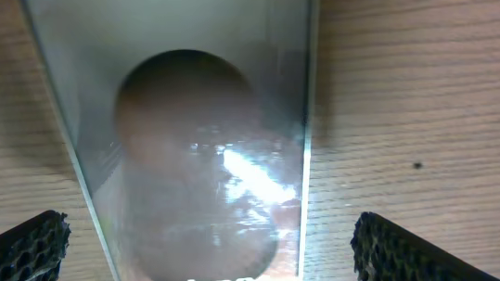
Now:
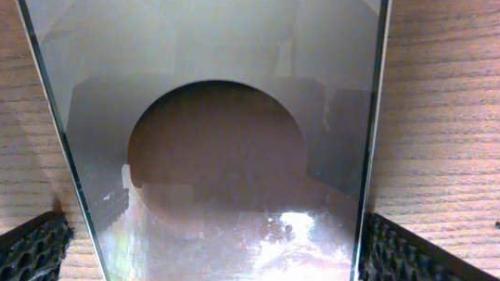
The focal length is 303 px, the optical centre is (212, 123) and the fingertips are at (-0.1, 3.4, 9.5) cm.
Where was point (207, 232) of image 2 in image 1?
[185, 179]
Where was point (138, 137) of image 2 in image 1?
[121, 101]
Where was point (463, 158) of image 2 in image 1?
[385, 111]
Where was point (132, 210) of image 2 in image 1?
[122, 166]
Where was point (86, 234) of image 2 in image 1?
[81, 189]
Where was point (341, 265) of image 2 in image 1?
[291, 202]
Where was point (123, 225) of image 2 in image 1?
[114, 181]
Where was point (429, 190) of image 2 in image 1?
[361, 139]
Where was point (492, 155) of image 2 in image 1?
[407, 108]
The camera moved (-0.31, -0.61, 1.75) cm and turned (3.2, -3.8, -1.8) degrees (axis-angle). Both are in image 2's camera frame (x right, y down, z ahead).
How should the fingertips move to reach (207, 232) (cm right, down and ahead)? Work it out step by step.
In image 1: (185, 179)
Lens distortion: small
With the camera's turn undone = (185, 179) rotated by (-3.2, 3.8, 1.8) degrees = (203, 196)
Parallax in y = 196 - 232 = -36 px
Pixels from centre = 196 - 123 = 73 px
Depth = (focal length × move down - pixels from centre × move ahead) / parallax = (303 × (-0.61) - 73 × 1.75) / (-36) = (-184.83 - 127.75) / (-36) = -312.58 / (-36) = 8.7 cm
Right of the camera = (x - centre x) × depth / focal length = (207 - 212) × 8.7 / 303 = -0.1 cm
Down from the camera = (y - centre y) × depth / focal length = (232 - 123) × 8.7 / 303 = 3.1 cm
Offset = (right, down, depth) - fingertips = (-0.1, 3.1, 8.7) - (-0.1, 3.4, 9.5) = (0.0, -0.3, -0.8) cm
Is that point where the fingertips would close? yes
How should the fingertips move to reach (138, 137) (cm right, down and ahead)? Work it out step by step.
In image 1: (121, 101)
Lens distortion: small
With the camera's turn undone = (121, 101) rotated by (-3.2, 3.8, 1.8) degrees = (143, 116)
Parallax in y = 116 - 137 = -21 px
Pixels from centre = 116 - 123 = -7 px
Depth = (focal length × move down - pixels from centre × move ahead) / parallax = (303 × (-0.61) - (-7) × 1.75) / (-21) = (-184.83 - (-12.25)) / (-21) = -172.58 / (-21) = 8.2 cm
Right of the camera = (x - centre x) × depth / focal length = (138 - 212) × 8.2 / 303 = -2.0 cm
Down from the camera = (y - centre y) × depth / focal length = (137 - 123) × 8.2 / 303 = 0.4 cm
Offset = (right, down, depth) - fingertips = (-2.0, 0.4, 8.2) - (-0.1, 3.4, 9.5) = (-1.9, -3.0, -1.3) cm
Is that point where the fingertips would close? no
